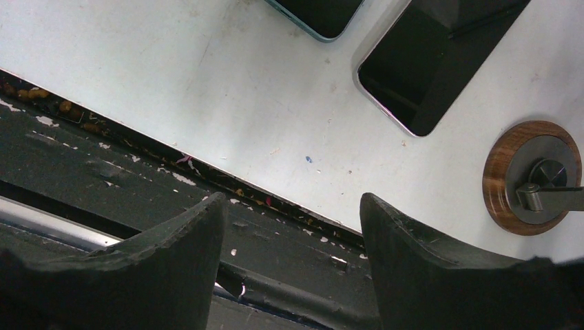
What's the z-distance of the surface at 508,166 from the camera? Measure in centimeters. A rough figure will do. Approximately 22 cm.
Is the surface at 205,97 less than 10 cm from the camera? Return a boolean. False
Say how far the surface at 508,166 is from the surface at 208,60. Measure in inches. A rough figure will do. About 9 in.
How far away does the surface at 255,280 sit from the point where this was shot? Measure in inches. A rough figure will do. Close to 8 in.
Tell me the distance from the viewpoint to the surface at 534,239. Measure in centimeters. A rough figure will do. Approximately 25 cm.
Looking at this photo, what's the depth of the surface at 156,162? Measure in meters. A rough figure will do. Its depth is about 0.18 m.
